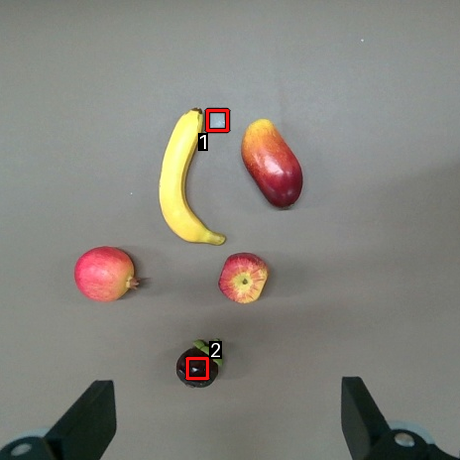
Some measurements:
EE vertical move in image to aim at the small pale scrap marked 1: Up
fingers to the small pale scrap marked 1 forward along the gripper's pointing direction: 39.6 cm
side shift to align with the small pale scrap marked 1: 4.3 cm left
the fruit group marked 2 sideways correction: 7.2 cm left
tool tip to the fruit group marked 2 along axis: 37.1 cm
